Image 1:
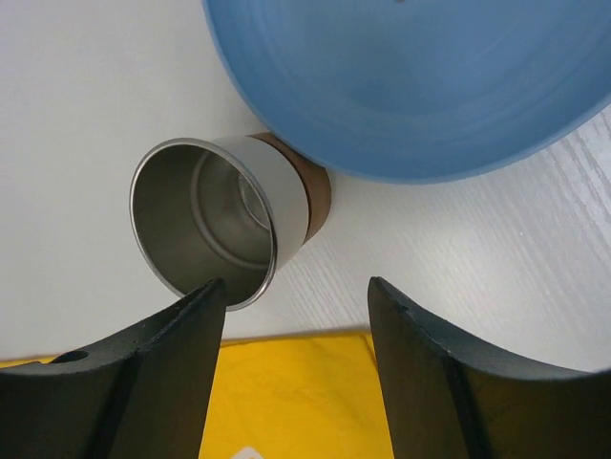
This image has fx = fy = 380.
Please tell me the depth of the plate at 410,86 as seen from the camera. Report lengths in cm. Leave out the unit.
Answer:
17.5
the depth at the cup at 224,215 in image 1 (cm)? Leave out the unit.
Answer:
21.4
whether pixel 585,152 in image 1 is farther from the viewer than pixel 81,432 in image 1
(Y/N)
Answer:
Y.
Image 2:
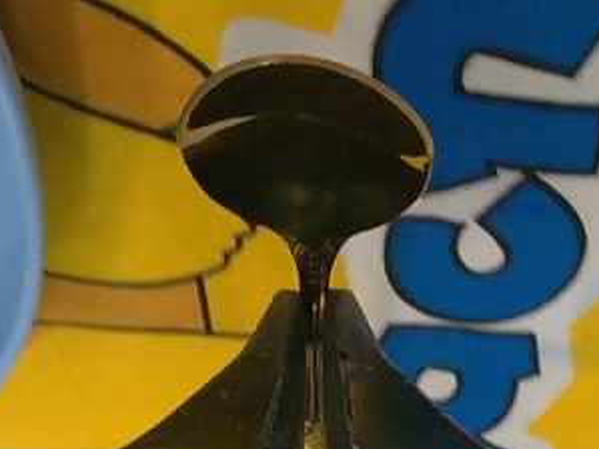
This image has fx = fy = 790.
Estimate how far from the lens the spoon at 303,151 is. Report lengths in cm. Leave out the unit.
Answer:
12.4
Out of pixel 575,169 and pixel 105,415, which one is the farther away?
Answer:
pixel 105,415
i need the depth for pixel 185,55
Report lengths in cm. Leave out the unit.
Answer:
15.1
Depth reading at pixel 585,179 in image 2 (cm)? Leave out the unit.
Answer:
16.1
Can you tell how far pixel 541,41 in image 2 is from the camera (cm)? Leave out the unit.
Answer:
14.3
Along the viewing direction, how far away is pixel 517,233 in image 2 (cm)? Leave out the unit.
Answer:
17.1
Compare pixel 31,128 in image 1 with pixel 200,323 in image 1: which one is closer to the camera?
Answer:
pixel 200,323 in image 1
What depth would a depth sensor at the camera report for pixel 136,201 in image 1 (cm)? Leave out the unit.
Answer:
16.8
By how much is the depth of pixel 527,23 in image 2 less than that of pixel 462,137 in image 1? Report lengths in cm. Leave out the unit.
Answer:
3.2
